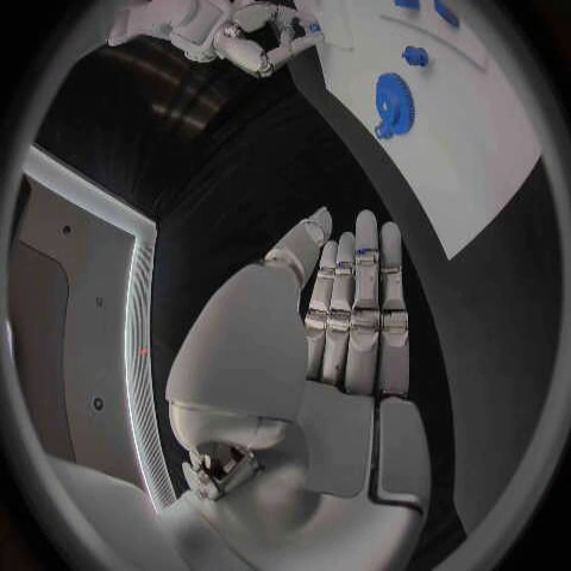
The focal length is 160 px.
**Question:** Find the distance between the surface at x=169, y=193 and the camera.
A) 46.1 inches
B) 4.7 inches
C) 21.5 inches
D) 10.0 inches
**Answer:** A

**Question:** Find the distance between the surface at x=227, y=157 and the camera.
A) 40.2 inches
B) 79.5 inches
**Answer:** A

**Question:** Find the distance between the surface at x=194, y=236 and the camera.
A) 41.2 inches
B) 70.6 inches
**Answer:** A

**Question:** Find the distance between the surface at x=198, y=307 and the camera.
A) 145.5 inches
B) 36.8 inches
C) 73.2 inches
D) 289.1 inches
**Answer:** B

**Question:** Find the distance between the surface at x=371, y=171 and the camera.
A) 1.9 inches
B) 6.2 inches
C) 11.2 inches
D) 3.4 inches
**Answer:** C

